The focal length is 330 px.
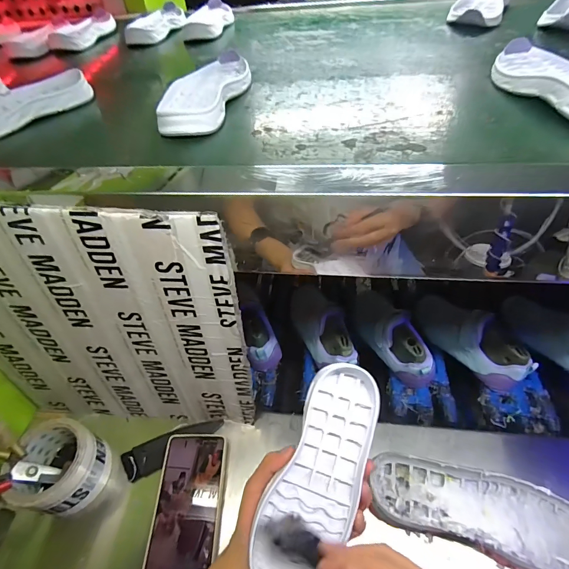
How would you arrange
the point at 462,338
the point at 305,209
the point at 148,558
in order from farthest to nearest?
the point at 305,209
the point at 462,338
the point at 148,558

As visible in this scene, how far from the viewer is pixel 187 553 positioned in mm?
368

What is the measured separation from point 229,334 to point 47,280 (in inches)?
7.38

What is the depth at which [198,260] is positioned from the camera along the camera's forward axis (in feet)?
0.953

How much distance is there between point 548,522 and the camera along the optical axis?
14.51 inches

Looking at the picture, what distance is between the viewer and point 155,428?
1.588 ft

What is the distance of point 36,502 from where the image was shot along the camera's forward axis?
0.361 metres

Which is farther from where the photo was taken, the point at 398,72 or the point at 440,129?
the point at 398,72

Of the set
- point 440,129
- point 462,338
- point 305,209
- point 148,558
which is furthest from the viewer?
point 305,209

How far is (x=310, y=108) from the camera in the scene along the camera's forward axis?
1.224ft

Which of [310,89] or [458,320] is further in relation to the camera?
[458,320]

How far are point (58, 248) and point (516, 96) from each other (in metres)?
0.478

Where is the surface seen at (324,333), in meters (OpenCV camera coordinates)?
(0.065, 0.079, 0.536)

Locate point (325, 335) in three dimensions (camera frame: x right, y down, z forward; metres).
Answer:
(0.067, 0.082, 0.534)

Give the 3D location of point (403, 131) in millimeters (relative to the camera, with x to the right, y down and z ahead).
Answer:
(113, -145, 321)

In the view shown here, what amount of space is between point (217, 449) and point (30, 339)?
26.7 centimetres

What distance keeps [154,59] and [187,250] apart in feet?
1.769

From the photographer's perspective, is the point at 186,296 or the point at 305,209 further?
the point at 305,209

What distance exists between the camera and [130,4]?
790 millimetres

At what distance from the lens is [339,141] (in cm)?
31.8

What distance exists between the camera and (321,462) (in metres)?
0.301

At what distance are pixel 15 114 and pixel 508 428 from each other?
77.9 cm

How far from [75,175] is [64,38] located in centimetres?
25.4
